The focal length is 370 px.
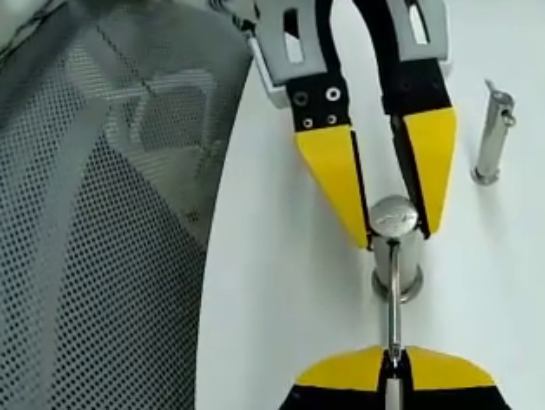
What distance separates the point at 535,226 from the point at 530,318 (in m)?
0.06

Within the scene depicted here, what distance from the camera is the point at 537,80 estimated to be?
0.23 metres

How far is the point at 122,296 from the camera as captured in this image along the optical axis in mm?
217

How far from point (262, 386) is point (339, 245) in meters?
0.09

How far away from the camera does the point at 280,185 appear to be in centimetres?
24.5

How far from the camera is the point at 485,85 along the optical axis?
24.7 cm

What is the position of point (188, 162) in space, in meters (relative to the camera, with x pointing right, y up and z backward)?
(-0.071, 0.034, -0.298)

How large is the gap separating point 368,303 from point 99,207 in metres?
0.18

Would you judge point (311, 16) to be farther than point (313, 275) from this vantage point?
No

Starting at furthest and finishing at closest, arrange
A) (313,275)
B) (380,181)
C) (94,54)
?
1. (94,54)
2. (380,181)
3. (313,275)

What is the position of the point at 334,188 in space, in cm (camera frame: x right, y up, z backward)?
(2.2, 0.6, -13.0)

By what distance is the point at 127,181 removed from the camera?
251 mm

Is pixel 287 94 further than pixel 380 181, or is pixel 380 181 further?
pixel 380 181

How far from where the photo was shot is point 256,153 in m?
0.27

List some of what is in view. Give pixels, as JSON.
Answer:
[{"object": "grey mesh chair", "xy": [58, 284]}]

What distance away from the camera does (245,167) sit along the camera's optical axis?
0.26 meters

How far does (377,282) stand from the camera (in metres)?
0.18

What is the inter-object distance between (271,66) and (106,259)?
6.28 inches
